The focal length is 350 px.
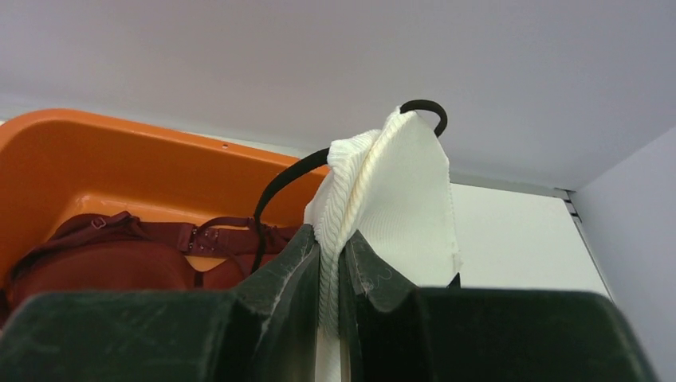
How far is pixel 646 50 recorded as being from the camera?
401mm

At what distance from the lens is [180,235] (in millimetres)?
378

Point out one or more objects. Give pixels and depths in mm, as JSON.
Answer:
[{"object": "white bra", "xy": [406, 191], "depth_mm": 156}, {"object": "orange bin", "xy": [119, 159], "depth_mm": 353}]

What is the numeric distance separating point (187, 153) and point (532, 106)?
0.44 m

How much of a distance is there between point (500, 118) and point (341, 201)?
0.45 meters

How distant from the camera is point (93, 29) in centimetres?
35.7

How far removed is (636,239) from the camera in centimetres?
55.0

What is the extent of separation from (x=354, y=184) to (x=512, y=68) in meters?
0.39

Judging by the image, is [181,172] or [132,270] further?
[181,172]

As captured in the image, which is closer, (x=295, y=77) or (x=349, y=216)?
(x=349, y=216)

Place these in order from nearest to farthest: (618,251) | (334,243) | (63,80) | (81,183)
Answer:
(334,243) → (81,183) → (63,80) → (618,251)

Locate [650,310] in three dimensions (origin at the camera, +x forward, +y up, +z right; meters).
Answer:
(0.516, -0.182, 0.475)

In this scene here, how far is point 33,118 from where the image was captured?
309 mm

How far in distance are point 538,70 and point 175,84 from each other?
444 millimetres

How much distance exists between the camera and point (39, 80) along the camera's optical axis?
1.339ft

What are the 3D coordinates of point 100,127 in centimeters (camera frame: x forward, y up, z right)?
(32.6, 6.0, -22.3)

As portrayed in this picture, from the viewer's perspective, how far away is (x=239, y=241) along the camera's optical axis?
38.7 cm

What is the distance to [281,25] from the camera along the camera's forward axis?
0.36 meters
